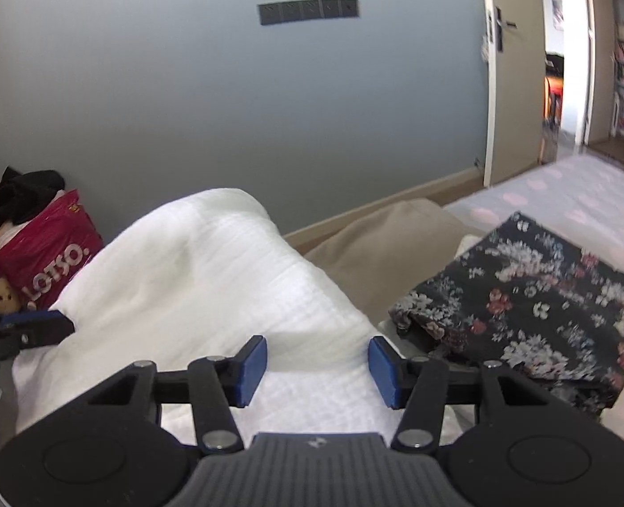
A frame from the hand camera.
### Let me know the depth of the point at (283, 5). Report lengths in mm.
About 978 mm.

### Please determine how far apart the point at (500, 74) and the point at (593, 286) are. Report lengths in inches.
About 64.0 in.

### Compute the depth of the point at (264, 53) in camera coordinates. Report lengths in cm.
About 105.4 cm.

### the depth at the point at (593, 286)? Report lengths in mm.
About 276 mm.

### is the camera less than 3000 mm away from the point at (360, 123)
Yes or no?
Yes.

